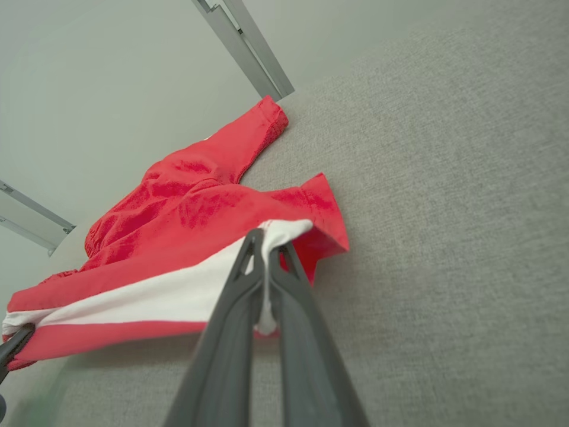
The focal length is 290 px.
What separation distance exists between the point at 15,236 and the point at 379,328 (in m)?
1.305

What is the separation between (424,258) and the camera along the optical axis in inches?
6.03

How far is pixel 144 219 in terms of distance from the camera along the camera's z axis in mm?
291

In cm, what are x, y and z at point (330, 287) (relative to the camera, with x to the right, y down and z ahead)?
(2.6, 4.2, 17.0)

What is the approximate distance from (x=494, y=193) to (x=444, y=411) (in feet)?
0.341

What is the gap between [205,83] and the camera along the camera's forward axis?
0.658 meters

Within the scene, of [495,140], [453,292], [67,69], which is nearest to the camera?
[453,292]

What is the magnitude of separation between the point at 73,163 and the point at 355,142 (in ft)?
3.125

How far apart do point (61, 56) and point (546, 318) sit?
878mm

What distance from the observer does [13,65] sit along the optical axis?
2.021 feet

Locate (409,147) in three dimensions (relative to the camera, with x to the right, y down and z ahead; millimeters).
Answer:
(81, -43, 200)

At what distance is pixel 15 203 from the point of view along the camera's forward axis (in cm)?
96.3

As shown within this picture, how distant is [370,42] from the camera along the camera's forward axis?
0.587 metres

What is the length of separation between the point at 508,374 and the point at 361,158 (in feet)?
0.478

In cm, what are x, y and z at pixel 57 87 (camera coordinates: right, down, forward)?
(-56.3, -31.4, 66.0)

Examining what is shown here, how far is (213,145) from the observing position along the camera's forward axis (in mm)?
306

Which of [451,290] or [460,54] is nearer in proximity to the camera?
[451,290]

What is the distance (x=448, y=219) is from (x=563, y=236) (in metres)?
0.044

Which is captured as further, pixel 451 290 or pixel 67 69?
pixel 67 69

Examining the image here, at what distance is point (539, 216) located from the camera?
0.139m

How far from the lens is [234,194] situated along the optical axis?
22.3cm

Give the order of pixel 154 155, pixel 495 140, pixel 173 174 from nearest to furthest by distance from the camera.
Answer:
pixel 495 140 < pixel 173 174 < pixel 154 155
